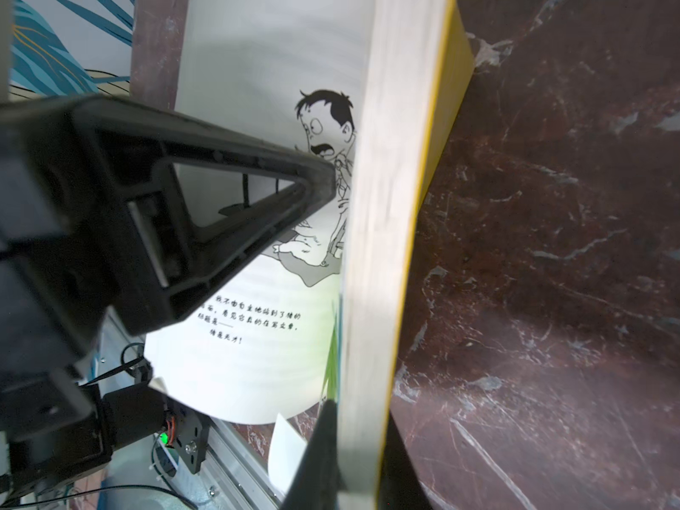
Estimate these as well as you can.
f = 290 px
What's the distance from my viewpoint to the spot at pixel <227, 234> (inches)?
~4.5 inches.

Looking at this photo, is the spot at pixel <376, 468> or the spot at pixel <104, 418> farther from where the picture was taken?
The spot at pixel <104, 418>.

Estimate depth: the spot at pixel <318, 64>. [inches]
~5.0 inches.

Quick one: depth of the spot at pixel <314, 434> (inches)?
~3.1 inches.

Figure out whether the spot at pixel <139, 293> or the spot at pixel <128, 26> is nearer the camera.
The spot at pixel <139, 293>.

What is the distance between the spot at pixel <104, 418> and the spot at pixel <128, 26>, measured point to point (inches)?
~22.7 inches.

